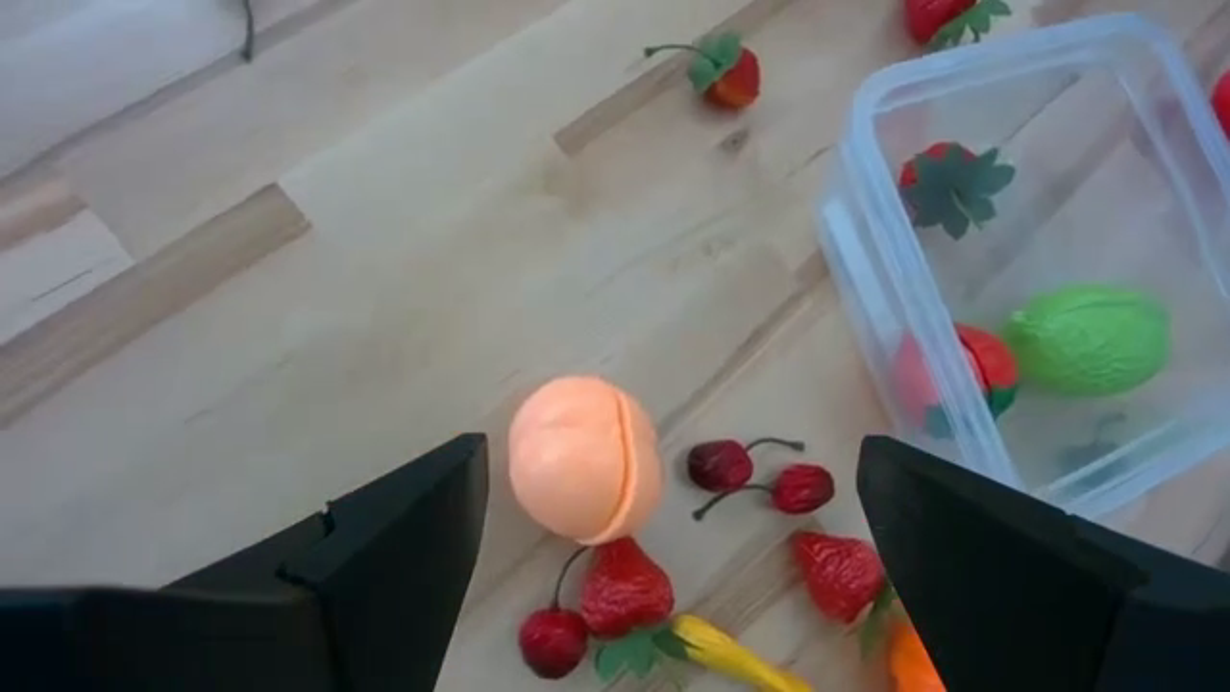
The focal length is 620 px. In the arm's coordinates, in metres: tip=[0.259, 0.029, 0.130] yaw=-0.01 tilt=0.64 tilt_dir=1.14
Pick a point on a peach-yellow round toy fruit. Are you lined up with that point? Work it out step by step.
Peach-yellow round toy fruit: at (583, 439)
Where the gripper would land, going straight down: (572, 474)
Offset right in the image ≈ 0.003 m
Offset up in the image ≈ 0.011 m
Image right, in the arm's axes = (cos(yaw), sin(yaw)) = (cos(-0.01), sin(-0.01)) = (1.000, -0.010)
Image up, in the arm's axes = (-sin(yaw), cos(yaw)) = (0.010, 1.000)
Move = offset right × image right + offset up × image up = 0.003 × (1.000, -0.010) + 0.011 × (0.010, 1.000) = (0.003, 0.011) m
New position = tip + move = (0.259, 0.029) + (0.003, 0.011) = (0.262, 0.040) m
Distance to move = √(0.003² + 0.011²) = 0.011 m
Lined up (within 0.02 m)? 0.011 < 0.02, so yes
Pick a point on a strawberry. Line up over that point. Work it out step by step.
Strawberry: at (723, 70)
Where the gripper would land, going straight down: (572, 474)
Offset right in the image ≈ 0.066 m
Offset up in the image ≈ 0.169 m
Image right, in the arm's axes = (cos(yaw), sin(yaw)) = (cos(-0.01), sin(-0.01)) = (1.000, -0.010)
Image up, in the arm's axes = (-sin(yaw), cos(yaw)) = (0.010, 1.000)
Move = offset right × image right + offset up × image up = 0.066 × (1.000, -0.010) + 0.169 × (0.010, 1.000) = (0.068, 0.168) m
New position = tip + move = (0.259, 0.029) + (0.068, 0.168) = (0.327, 0.197) m
Distance to move = √(0.068² + 0.168²) = 0.181 m
Lined up already (within 0.02 m)? 0.181 ≥ 0.02, so no
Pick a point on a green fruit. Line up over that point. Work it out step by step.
Green fruit: at (1086, 337)
Where the gripper would land, going straight down: (572, 474)
Offset right in the image ≈ 0.212 m
Offset up in the image ≈ 0.056 m
Image right, in the arm's axes = (cos(yaw), sin(yaw)) = (cos(-0.01), sin(-0.01)) = (1.000, -0.010)
Image up, in the arm's axes = (-sin(yaw), cos(yaw)) = (0.010, 1.000)
Move = offset right × image right + offset up × image up = 0.212 × (1.000, -0.010) + 0.056 × (0.010, 1.000) = (0.213, 0.054) m
New position = tip + move = (0.259, 0.029) + (0.213, 0.054) = (0.472, 0.083) m
Distance to move = √(0.213² + 0.054²) = 0.220 m
Lined up already (within 0.02 m)? 0.220 ≥ 0.02, so no
